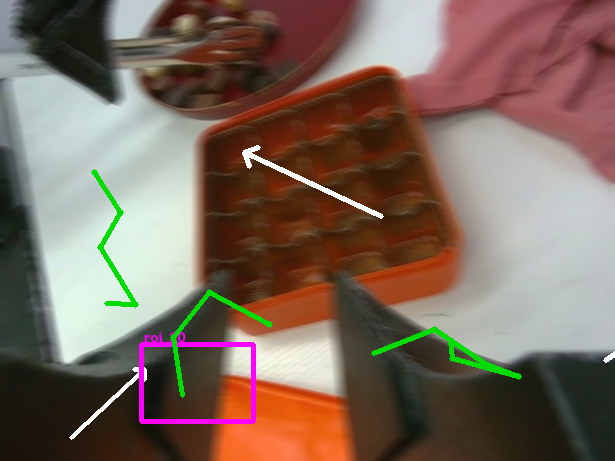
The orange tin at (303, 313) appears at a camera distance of 30 centimeters.
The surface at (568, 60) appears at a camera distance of 34 centimeters.
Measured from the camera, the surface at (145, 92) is 49 centimeters away.
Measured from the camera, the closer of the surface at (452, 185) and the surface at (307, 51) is the surface at (452, 185).
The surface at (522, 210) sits 31 centimeters from the camera.
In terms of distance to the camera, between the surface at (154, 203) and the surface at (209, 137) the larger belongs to the surface at (154, 203).
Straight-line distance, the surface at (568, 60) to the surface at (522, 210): 13 centimeters.
